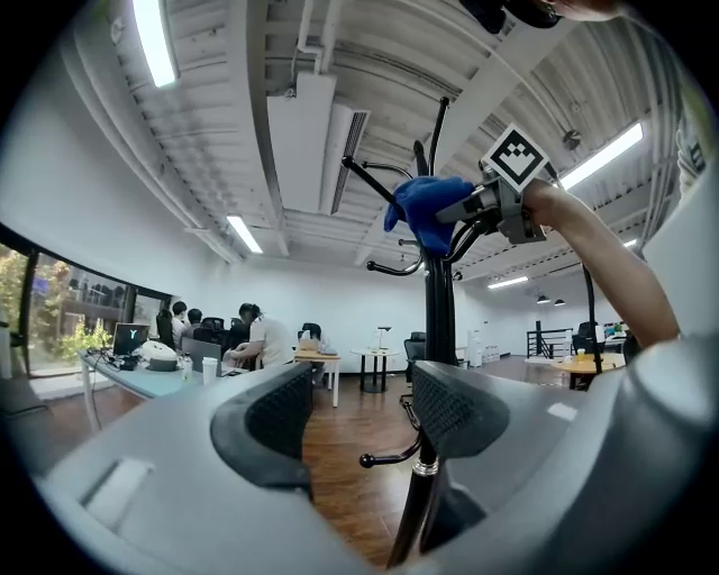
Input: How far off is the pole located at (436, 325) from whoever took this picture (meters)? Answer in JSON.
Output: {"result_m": 0.26}
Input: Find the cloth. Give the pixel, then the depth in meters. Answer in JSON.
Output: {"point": [427, 211], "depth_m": 0.24}
